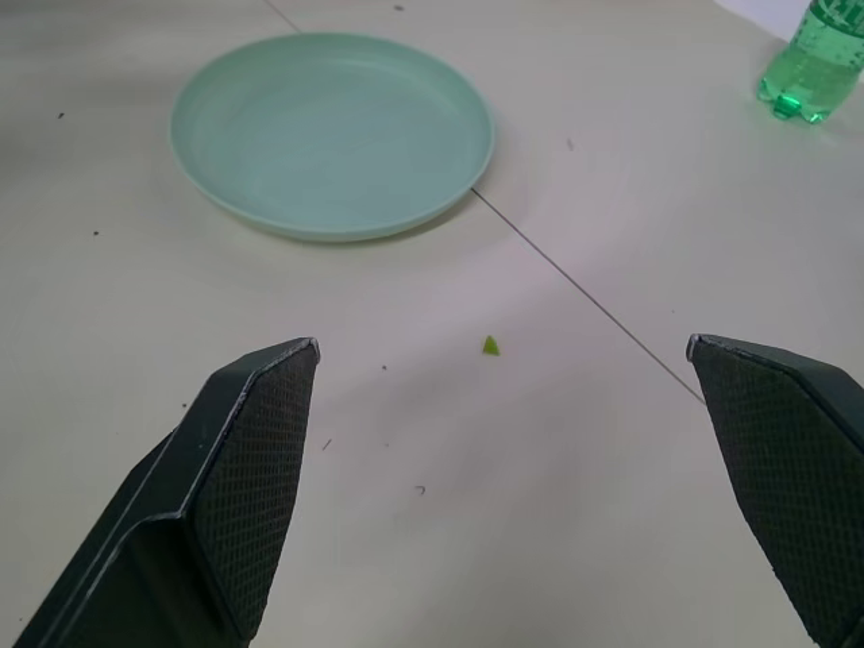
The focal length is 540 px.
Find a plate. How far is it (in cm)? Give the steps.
Location: (321, 135)
Endpoints: (170, 137), (493, 137)
Size in the image = 493 − 170 = 323 px
True size ≈ 20.2 cm
Distance from the camera = focal length × true size ÷ size in the image = 540 × 20.2 ÷ 323 = 33.8 cm
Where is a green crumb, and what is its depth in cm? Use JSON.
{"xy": [490, 347], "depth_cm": 28.1}
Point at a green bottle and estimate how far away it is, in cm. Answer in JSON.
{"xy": [812, 77], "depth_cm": 42.8}
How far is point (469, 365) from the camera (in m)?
0.272
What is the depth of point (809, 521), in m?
0.071
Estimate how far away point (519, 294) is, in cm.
30.6
